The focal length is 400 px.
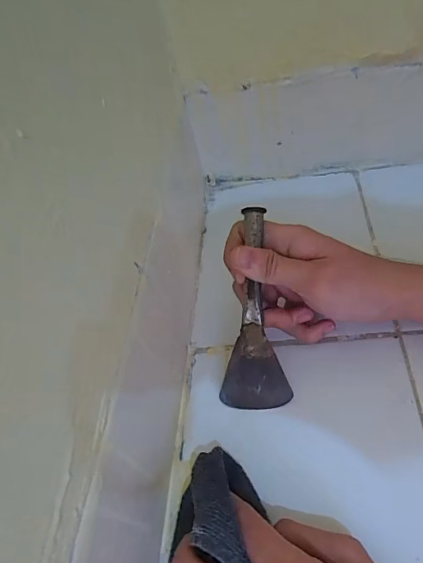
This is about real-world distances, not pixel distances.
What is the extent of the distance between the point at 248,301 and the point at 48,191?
1.565 ft

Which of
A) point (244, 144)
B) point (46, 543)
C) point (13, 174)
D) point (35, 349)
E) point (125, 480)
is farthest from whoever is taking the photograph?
point (35, 349)

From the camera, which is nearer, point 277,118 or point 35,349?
point 277,118

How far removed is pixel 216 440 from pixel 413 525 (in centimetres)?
13.5

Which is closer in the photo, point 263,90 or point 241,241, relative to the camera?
point 241,241

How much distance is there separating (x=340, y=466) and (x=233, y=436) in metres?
0.076

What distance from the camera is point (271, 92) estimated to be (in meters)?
0.383

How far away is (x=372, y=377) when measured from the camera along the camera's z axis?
0.927 feet

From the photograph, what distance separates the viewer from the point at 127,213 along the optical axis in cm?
66.2

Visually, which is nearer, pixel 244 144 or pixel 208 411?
pixel 208 411

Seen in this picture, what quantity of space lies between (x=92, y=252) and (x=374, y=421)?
21.54 inches

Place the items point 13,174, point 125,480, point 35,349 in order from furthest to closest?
point 35,349 → point 13,174 → point 125,480

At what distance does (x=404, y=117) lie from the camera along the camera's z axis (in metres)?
0.388

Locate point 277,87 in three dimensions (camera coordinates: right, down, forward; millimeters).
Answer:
(62, -176, 380)

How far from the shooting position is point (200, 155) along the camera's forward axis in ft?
1.454

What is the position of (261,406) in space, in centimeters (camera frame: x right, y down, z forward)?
(3.7, 9.2, 28.6)

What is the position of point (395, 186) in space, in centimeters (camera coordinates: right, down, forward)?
(20.2, -10.4, 43.3)

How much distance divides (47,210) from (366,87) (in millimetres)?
495

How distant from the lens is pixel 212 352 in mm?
329

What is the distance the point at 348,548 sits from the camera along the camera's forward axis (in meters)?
0.198

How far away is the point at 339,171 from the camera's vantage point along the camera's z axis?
43.6 centimetres

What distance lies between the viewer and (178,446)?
28.3 centimetres

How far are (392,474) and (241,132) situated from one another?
335mm
